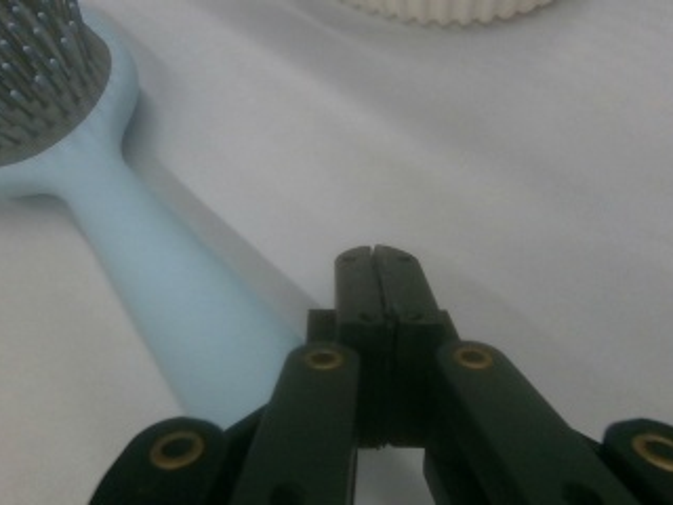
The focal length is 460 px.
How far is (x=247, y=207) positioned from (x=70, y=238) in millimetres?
57

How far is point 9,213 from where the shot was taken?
0.150 m

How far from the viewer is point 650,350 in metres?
0.110

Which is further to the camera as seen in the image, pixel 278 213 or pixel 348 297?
pixel 278 213

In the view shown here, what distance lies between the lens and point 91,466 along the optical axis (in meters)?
0.112

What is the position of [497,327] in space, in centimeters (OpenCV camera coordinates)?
(4.1, 1.9, 11.7)

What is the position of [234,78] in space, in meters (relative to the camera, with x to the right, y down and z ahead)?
(-0.037, -0.063, 0.166)

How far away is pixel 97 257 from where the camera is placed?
134 mm

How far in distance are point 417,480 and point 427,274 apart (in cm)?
5.1

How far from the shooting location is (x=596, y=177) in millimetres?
132

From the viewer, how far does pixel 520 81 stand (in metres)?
0.151

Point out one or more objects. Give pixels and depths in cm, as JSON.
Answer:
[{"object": "handle", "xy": [171, 285], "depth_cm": 10.3}]

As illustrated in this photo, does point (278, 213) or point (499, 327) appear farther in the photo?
point (278, 213)

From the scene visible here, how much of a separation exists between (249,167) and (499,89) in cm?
8.6

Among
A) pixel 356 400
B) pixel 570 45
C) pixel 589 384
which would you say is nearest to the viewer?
pixel 356 400

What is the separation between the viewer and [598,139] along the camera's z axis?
13.8 cm

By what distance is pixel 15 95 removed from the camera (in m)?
0.133

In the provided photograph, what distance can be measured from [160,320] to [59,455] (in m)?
0.047
